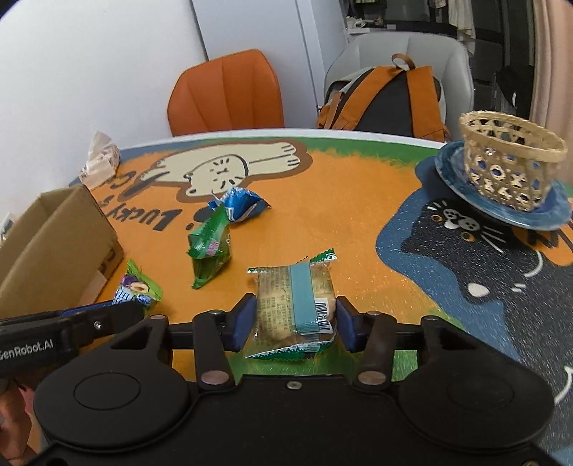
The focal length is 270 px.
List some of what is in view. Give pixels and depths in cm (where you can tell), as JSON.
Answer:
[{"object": "backpack", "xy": [390, 100], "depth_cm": 55.5}, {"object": "blue plate", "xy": [501, 212], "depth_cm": 16.6}, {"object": "orange chair", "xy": [225, 93], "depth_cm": 94.1}, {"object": "blue packet", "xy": [237, 204], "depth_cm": 24.6}, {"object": "teal band", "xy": [295, 305]}, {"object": "tissue pack", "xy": [100, 159], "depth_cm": 46.9}]

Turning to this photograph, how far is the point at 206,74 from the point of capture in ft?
2.976

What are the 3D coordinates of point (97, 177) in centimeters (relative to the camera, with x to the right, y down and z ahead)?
(-44.2, -13.3, 47.0)

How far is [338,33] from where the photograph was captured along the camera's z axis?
0.961 meters

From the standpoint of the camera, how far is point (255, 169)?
13.72 inches

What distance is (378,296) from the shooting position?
177mm

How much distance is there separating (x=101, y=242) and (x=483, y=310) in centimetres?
33.7

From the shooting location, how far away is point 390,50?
0.612 m

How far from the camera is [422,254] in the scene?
19.5 centimetres

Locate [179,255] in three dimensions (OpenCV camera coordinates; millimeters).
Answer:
(-113, 19, 247)

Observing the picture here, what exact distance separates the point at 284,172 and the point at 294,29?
0.817 metres

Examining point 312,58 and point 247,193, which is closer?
point 247,193

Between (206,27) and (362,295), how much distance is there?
123.9 cm

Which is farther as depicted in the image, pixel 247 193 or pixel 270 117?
pixel 270 117

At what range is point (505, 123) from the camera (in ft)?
0.682

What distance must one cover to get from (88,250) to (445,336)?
0.911ft

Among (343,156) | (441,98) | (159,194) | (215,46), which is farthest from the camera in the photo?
(215,46)

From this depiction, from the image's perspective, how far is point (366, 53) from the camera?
65.3 centimetres
